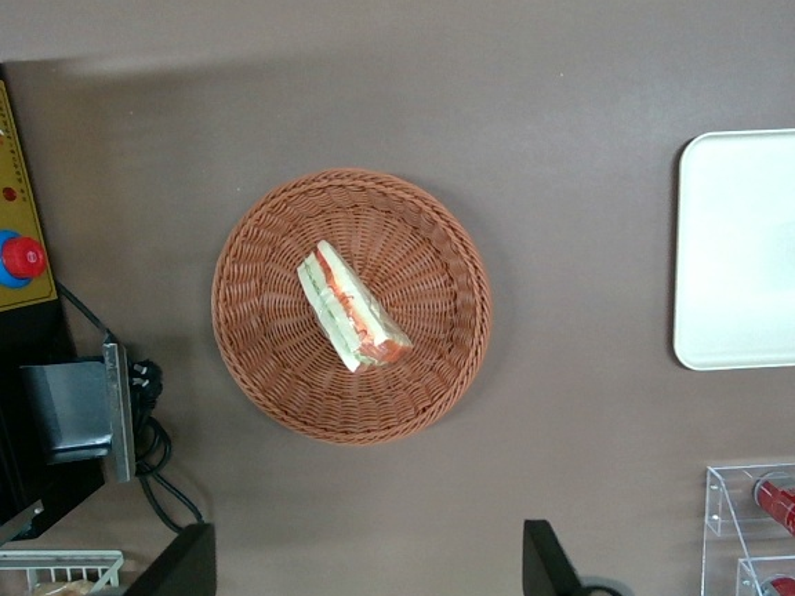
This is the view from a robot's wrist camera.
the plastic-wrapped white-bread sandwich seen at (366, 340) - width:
5.9 cm
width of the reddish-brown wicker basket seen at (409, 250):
28.8 cm
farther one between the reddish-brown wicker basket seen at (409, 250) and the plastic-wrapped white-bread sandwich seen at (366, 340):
The reddish-brown wicker basket
